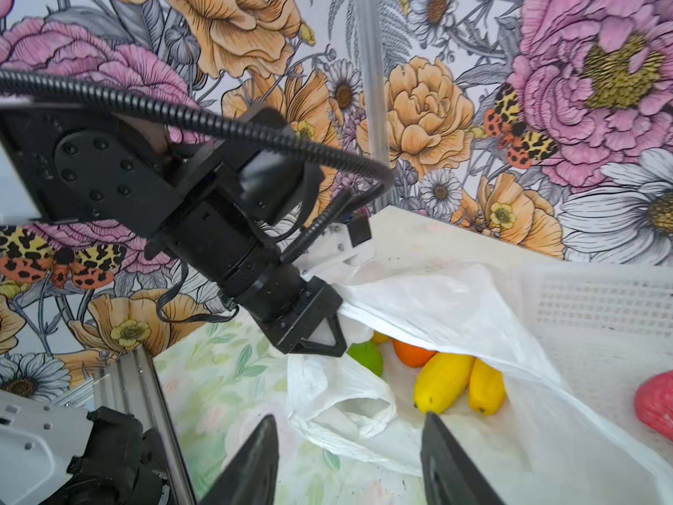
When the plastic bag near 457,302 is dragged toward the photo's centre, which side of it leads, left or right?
Left.
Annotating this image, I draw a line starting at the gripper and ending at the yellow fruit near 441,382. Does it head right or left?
Right.
